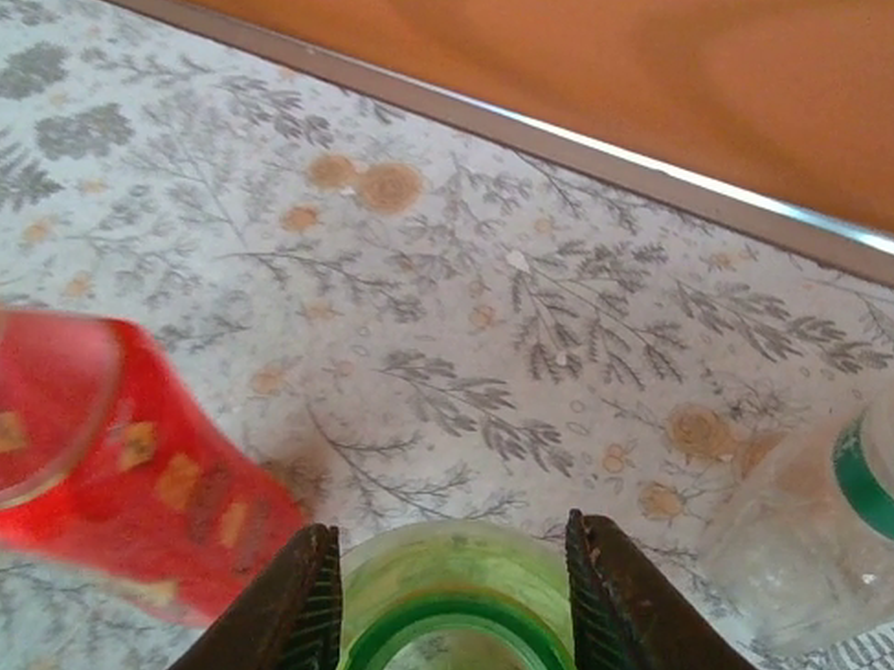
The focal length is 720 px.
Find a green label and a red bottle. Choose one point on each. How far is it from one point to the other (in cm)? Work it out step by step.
Green label: at (871, 502), depth ≈ 18.7 cm
Red bottle: at (52, 437), depth ≈ 16.3 cm
Gap in the image plane ≈ 20.4 cm
Depth gap = 18.7 - 16.3 = 2.4 cm
Total distance = √(gap in the image plane² + depth gap²) = √(20.4² + 2.4²) = 20.5 cm
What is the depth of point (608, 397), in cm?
34.5
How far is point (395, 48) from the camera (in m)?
0.50
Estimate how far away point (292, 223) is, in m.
0.42
